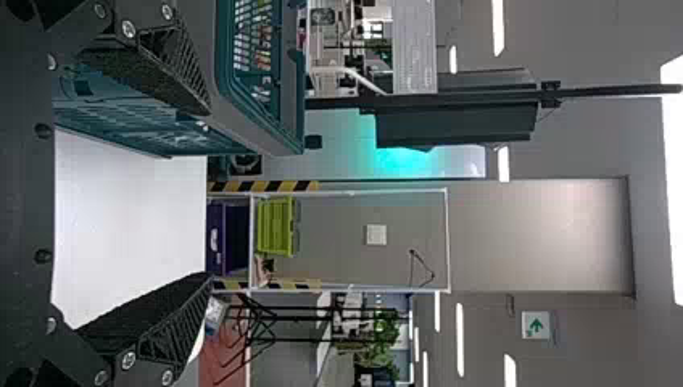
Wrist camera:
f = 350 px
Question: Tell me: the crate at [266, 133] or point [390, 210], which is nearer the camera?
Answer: crate at [266, 133]

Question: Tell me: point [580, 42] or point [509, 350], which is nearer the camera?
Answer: point [580, 42]

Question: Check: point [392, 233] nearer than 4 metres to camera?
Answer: yes

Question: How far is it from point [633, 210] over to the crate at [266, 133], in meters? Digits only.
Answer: 2.5

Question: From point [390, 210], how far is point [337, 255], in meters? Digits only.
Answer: 0.4

